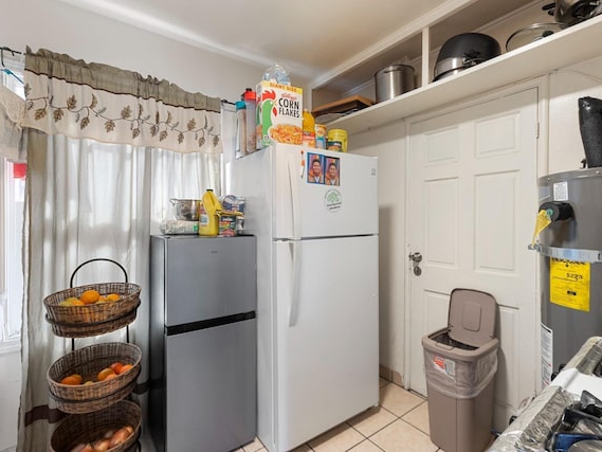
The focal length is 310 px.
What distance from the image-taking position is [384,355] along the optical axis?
253 cm

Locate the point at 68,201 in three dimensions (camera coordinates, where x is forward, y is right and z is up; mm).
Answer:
(1727, -1265, 132)

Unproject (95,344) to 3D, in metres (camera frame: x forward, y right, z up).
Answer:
(1.70, -1.10, -0.64)

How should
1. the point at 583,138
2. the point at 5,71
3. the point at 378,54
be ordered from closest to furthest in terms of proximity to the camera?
the point at 583,138
the point at 5,71
the point at 378,54

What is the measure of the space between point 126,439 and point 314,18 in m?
2.45

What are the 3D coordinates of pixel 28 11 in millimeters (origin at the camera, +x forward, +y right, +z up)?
(1667, -1426, 1124)

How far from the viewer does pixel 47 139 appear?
165 cm

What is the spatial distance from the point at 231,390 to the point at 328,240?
99 centimetres

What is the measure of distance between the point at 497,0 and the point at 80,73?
7.60 ft

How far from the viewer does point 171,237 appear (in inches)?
64.9

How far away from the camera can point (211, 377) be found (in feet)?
5.50

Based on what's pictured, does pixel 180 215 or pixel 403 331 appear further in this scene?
pixel 403 331

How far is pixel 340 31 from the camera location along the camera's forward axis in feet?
6.65

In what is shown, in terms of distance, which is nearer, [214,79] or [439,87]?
[439,87]

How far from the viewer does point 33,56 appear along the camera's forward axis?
1.60 metres

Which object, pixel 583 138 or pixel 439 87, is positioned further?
pixel 439 87

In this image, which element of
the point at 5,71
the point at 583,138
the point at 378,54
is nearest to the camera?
the point at 583,138

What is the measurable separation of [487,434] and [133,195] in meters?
2.48

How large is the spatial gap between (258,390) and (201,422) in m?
0.33

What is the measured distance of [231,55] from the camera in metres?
2.31

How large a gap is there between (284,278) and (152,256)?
802mm

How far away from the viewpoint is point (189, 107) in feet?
6.80

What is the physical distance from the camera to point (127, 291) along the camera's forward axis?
5.48 feet
